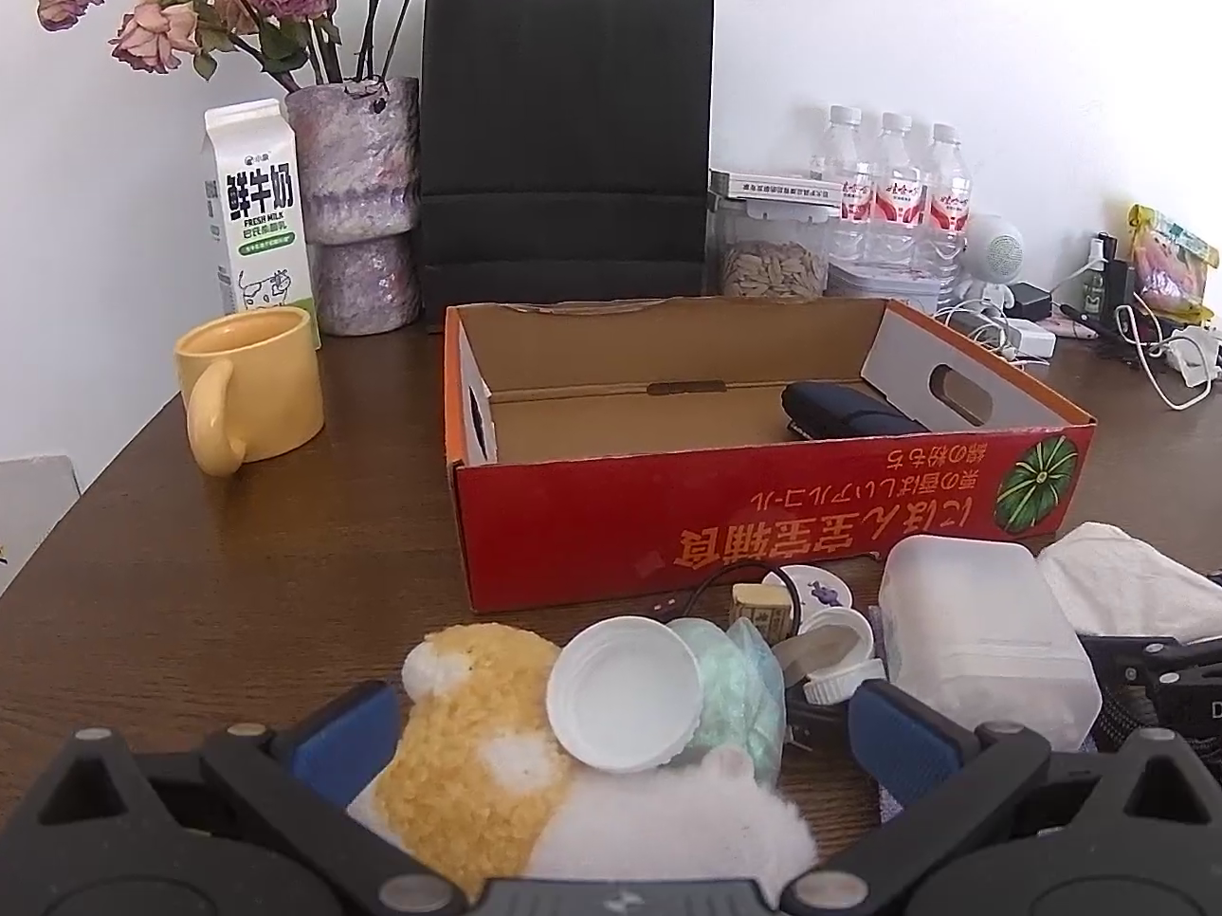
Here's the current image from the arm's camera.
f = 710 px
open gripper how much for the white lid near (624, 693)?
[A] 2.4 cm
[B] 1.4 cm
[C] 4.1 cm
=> [C] 4.1 cm
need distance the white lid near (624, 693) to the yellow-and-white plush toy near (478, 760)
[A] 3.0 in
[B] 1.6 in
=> [B] 1.6 in
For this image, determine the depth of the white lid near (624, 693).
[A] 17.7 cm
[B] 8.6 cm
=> [A] 17.7 cm
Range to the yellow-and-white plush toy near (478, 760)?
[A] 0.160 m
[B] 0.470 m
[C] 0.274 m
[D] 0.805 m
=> [A] 0.160 m
